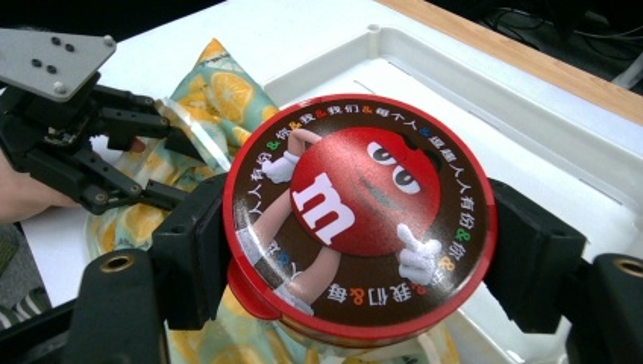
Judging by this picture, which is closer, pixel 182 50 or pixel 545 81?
pixel 545 81

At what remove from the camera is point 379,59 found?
0.396 m

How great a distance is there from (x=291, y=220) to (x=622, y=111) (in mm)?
439

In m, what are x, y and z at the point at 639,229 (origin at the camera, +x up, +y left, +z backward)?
(-0.038, -0.249, -0.257)

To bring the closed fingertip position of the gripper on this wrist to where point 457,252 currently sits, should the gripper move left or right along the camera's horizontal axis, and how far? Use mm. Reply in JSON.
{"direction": "right", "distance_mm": 22}

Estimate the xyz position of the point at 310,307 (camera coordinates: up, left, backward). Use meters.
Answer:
(-0.026, 0.002, -0.069)

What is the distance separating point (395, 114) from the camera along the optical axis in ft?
0.313

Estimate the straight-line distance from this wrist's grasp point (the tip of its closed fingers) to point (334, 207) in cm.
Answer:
3.3

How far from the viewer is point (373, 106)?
0.096 meters

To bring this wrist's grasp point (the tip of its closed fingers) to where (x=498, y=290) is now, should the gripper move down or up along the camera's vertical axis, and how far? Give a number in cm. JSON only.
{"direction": "down", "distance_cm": 2.1}

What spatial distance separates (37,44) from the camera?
181 mm

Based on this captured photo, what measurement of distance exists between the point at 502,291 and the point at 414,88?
0.318 meters

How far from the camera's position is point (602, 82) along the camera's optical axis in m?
0.389

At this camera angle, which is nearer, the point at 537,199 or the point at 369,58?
the point at 537,199

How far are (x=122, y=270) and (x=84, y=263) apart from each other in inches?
9.81

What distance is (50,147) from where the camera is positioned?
21.6 cm

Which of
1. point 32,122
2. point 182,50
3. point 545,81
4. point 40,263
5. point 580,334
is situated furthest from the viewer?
point 182,50

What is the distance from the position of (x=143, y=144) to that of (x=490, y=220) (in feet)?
0.969

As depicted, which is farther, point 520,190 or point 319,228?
point 520,190

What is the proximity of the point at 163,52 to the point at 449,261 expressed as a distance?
464 millimetres

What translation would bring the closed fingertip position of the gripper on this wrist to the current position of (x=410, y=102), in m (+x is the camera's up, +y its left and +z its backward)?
(0.091, -0.087, -0.239)

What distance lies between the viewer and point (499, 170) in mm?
296

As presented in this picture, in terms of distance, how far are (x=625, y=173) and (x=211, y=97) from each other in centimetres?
34.6

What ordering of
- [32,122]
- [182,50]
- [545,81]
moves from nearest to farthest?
[32,122] → [545,81] → [182,50]

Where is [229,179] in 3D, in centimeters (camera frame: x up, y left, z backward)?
(0.1, 2.3, -8.3)

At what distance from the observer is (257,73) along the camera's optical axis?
393mm

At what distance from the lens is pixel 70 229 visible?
27.6 cm
